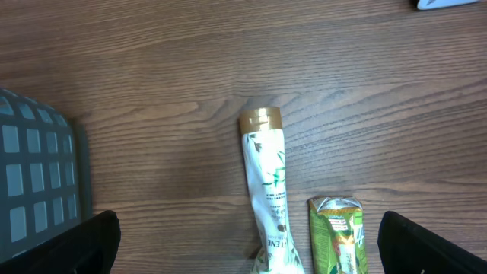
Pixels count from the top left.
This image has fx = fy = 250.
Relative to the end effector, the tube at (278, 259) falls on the right.
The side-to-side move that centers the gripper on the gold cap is 2 cm to the right.
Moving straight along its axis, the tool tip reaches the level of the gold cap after 18 cm.
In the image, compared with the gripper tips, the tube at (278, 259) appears lower.
